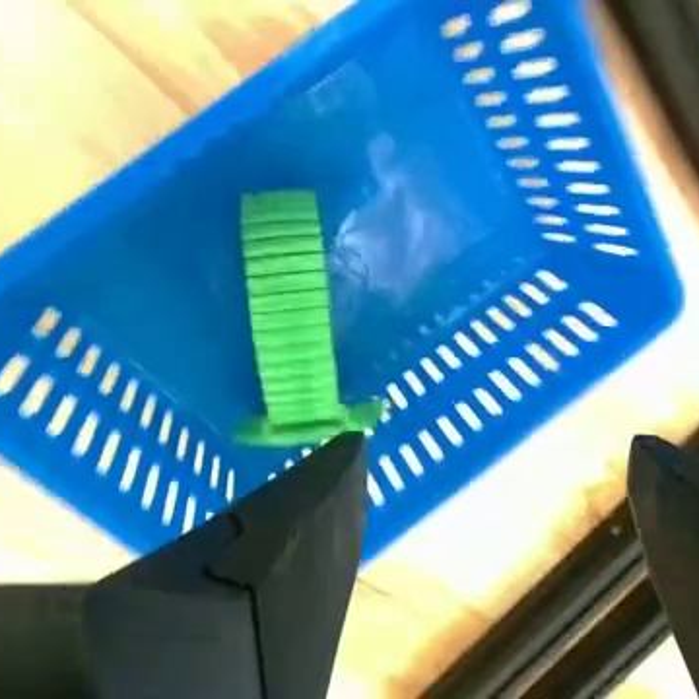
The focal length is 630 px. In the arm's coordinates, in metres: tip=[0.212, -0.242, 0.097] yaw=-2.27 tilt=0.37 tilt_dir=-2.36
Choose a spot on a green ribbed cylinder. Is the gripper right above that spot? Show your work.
Green ribbed cylinder: at (284, 311)
Where the gripper would land: (354, 295)
Error right in the picture ~ -0.027 m
Error up in the picture ~ 0.010 m, after correcting for the viewing angle (in raw pixels, the point is below the landing spot)
Picture right, in the arm's axes = (cos(yaw), sin(yaw)) = (cos(-2.27), sin(-2.27)) = (-0.644, -0.765)
Picture up, in the arm's axes = (-sin(yaw), cos(yaw)) = (0.765, -0.644)
Move = error right * picture right + error up * picture up = -0.027 * (-0.644, -0.765) + 0.010 * (0.765, -0.644) = (0.025, 0.014) m
Target = tip + move = (0.212, -0.242) + (0.025, 0.014) = (0.237, -0.228) m
Length of the move = sqrt(0.025**2 + 0.014**2) = 0.029 m
Lined up (within 0.02 m)? 0.029 >= 0.02, so no
